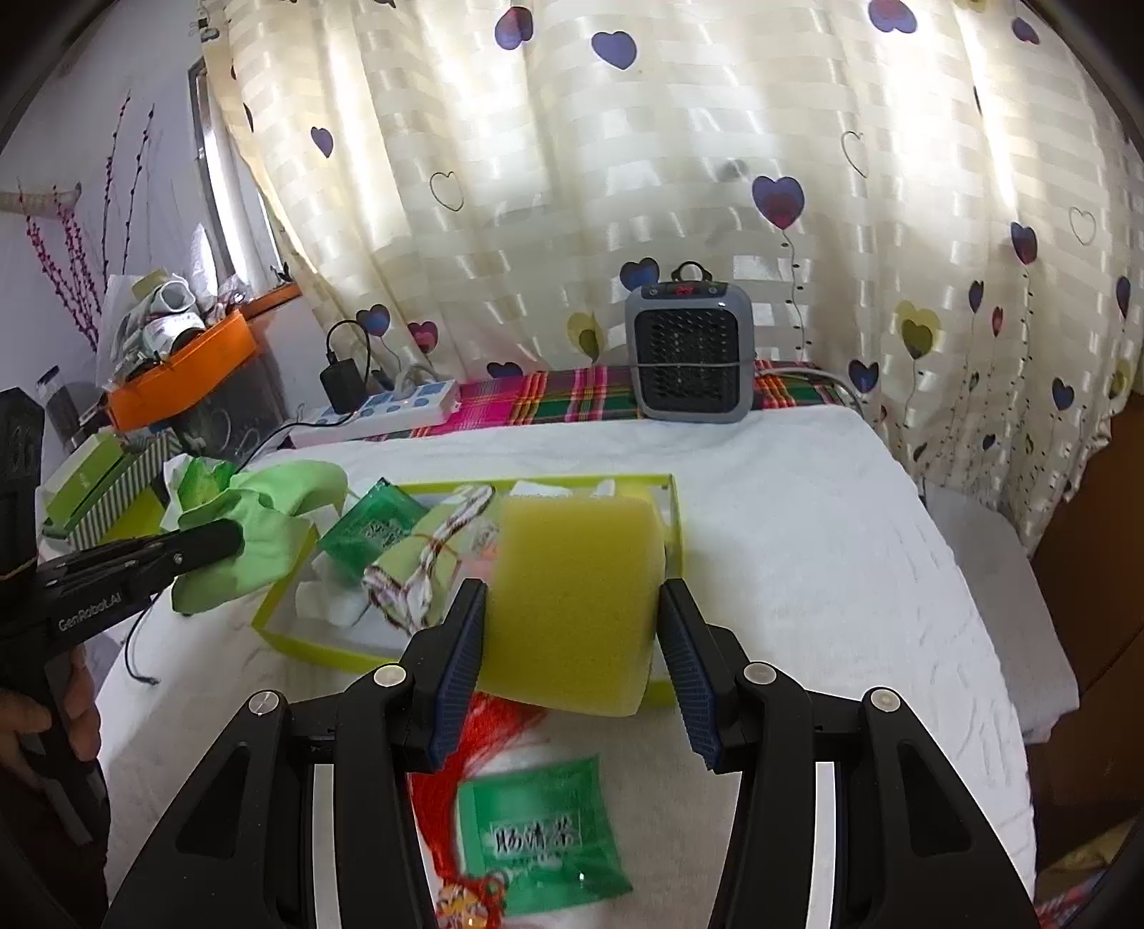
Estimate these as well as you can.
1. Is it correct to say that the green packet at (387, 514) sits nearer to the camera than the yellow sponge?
no
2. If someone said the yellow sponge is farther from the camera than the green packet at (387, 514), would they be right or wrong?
wrong
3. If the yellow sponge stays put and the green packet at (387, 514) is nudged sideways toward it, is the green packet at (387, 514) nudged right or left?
right
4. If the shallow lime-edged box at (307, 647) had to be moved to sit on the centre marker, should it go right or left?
right
